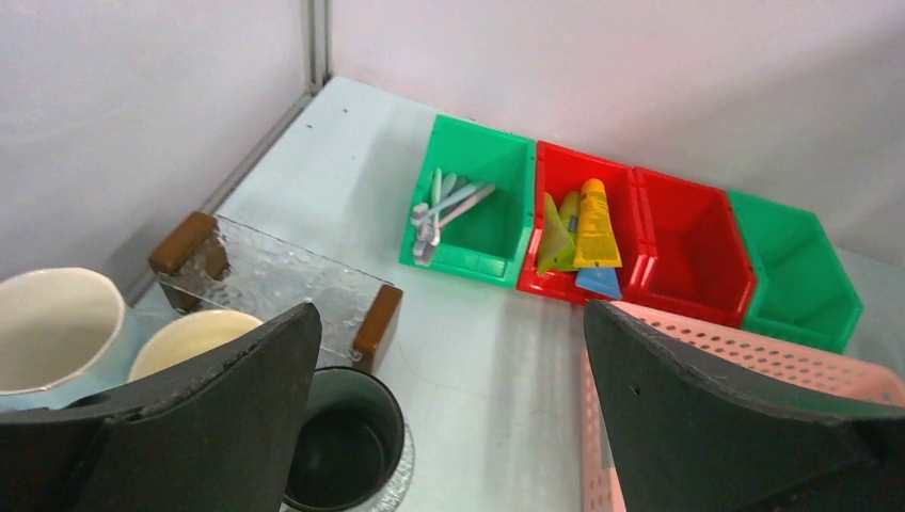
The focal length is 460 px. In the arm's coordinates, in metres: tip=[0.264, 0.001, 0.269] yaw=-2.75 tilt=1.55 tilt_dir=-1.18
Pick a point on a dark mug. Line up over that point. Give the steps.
Dark mug: at (350, 442)
Where the gripper would land: (401, 463)
Error right in the picture ≈ -0.035 m
Error up in the picture ≈ 0.035 m
Picture right, in the arm's axes = (cos(yaw), sin(yaw)) = (cos(-2.75), sin(-2.75)) = (-0.924, -0.382)
Picture up, in the arm's axes = (-sin(yaw), cos(yaw)) = (0.382, -0.924)
Move = error right · picture right + error up · picture up = -0.035 · (-0.924, -0.382) + 0.035 · (0.382, -0.924) = (0.046, -0.019) m
New position = tip + move = (0.264, 0.001) + (0.046, -0.019) = (0.310, -0.018) m
Length of the move = √(0.046² + (-0.019)²) = 0.050 m
Already lined up (within 0.02 m)? 0.050 ≥ 0.02, so no
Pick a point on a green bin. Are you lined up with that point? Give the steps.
Green bin: at (488, 155)
Where the gripper would land: (401, 463)
Error right in the picture ≈ 0.081 m
Error up in the picture ≈ 0.361 m
Picture right, in the arm's axes = (cos(yaw), sin(yaw)) = (cos(-2.75), sin(-2.75)) = (-0.924, -0.382)
Picture up, in the arm's axes = (-sin(yaw), cos(yaw)) = (0.382, -0.924)
Move = error right · picture right + error up · picture up = 0.081 · (-0.924, -0.382) + 0.361 · (0.382, -0.924) = (0.063, -0.365) m
New position = tip + move = (0.264, 0.001) + (0.063, -0.365) = (0.327, -0.364) m
Length of the move = √(0.063² + (-0.365)²) = 0.370 m
Lined up (within 0.02 m)? 0.370 ≥ 0.02, so no
